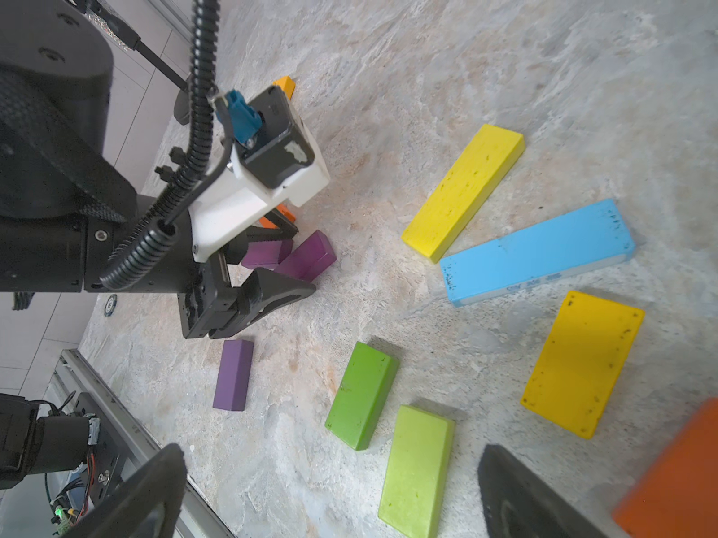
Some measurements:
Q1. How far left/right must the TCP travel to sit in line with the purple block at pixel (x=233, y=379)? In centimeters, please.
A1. Maybe 9.3 cm to the left.

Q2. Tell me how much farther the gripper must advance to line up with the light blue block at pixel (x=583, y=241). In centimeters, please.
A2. The light blue block at pixel (x=583, y=241) is 8.5 cm ahead.

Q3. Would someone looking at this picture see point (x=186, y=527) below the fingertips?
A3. Yes.

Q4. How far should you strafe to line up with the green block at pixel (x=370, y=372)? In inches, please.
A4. Probably 1.0 in to the right.

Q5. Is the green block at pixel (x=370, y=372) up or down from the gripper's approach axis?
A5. In the gripper's frame, the vertical direction toward the green block at pixel (x=370, y=372) is down.

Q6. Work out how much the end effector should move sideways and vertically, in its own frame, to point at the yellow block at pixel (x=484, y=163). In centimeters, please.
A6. To center the yellow block at pixel (x=484, y=163) on the tool axis, the gripper moves 9.7 cm to the right and 6.6 cm up.

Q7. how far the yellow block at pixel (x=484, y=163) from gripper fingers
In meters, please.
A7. approx 0.187 m

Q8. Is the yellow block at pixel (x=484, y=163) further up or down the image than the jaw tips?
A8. In the image, the yellow block at pixel (x=484, y=163) appears further up.

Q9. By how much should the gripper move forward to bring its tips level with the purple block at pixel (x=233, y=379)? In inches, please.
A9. About 5.9 in.

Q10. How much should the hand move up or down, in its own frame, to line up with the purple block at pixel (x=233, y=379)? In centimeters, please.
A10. In the tool frame, the vertical correction needed to align with the purple block at pixel (x=233, y=379) is 11.1 cm down.

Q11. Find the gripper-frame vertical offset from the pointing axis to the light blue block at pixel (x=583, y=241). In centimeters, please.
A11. In the gripper's own frame, the vertical correction needed to align with the light blue block at pixel (x=583, y=241) is 3.8 cm up.

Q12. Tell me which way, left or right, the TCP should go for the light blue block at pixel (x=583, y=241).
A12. That's right.

